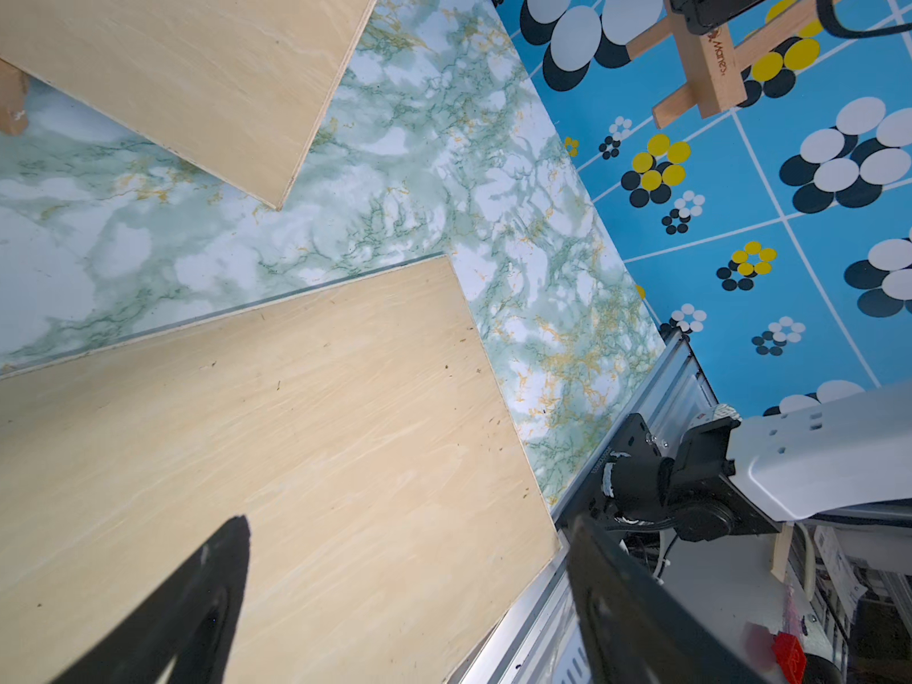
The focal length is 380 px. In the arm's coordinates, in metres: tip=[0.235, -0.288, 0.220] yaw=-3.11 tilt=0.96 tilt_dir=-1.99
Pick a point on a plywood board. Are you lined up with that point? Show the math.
Plywood board: at (28, 495)
Going straight down, the gripper lands at: (244, 499)
Gap right in the image ≈ -0.110 m
Gap up in the image ≈ 0.005 m
Image right, in the arm's axes = (cos(yaw), sin(yaw)) = (cos(-3.11), sin(-3.11)) = (-1.000, -0.032)
Image up, in the arm's axes = (-sin(yaw), cos(yaw)) = (0.032, -1.000)
Move = gap right × image right + gap up × image up = -0.110 × (-1.000, -0.032) + 0.005 × (0.032, -1.000) = (0.110, -0.001) m
New position = tip + move = (0.235, -0.288) + (0.110, -0.001) = (0.345, -0.289) m
Length of the move = √(0.110² + (-0.001)²) = 0.110 m
Lined up (within 0.02 m)? 0.110 ≥ 0.02, so no
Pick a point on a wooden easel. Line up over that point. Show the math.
Wooden easel: at (712, 89)
Going straight down, the gripper lands at: (244, 499)
Gap right in the image ≈ 0.271 m
Gap up in the image ≈ 0.282 m
Image right, in the arm's axes = (cos(yaw), sin(yaw)) = (cos(-3.11), sin(-3.11)) = (-1.000, -0.032)
Image up, in the arm's axes = (-sin(yaw), cos(yaw)) = (0.032, -1.000)
Move = gap right × image right + gap up × image up = 0.271 × (-1.000, -0.032) + 0.282 × (0.032, -1.000) = (-0.262, -0.291) m
New position = tip + move = (0.235, -0.288) + (-0.262, -0.291) = (-0.027, -0.579) m
Length of the move = √((-0.262)² + (-0.291)²) = 0.392 m
Lined up already (within 0.02 m)? 0.392 ≥ 0.02, so no
